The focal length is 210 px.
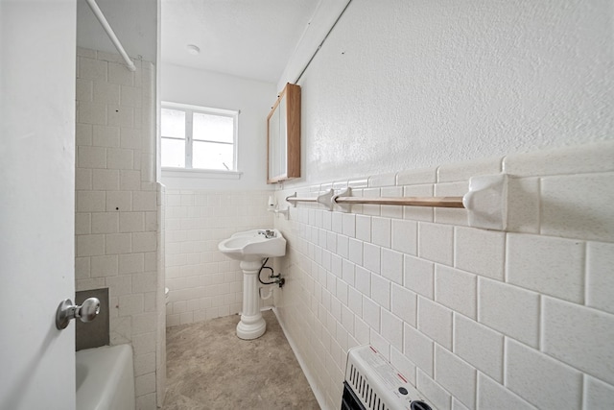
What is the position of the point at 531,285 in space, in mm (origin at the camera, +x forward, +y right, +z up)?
(418, 448, -161)

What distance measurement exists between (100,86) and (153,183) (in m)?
0.58

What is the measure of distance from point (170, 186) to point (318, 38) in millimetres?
1795

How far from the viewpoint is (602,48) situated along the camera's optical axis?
0.35 meters

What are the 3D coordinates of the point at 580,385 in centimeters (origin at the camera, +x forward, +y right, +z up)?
(36, 47, -31)

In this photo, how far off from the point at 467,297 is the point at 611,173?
1.15ft

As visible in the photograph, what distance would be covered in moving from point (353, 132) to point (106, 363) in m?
1.67

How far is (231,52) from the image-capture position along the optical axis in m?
1.86

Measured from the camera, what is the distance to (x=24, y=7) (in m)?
0.41

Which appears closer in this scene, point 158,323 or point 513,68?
point 513,68

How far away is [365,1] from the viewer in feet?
3.08

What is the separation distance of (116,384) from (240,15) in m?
2.26

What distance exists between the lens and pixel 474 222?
0.49 metres

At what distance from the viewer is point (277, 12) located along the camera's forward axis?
4.73ft

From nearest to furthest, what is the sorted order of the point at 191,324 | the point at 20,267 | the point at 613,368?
the point at 613,368, the point at 20,267, the point at 191,324

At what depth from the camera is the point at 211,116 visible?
2.25m

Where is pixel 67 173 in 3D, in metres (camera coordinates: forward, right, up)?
(0.56, -0.64, 0.08)

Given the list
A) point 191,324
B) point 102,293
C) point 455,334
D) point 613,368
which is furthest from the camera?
point 191,324

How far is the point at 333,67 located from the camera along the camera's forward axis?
47.5 inches

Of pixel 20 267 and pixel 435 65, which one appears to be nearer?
pixel 20 267

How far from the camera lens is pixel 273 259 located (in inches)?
86.1

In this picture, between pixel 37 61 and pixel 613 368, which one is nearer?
pixel 613 368

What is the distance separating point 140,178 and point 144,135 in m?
0.25
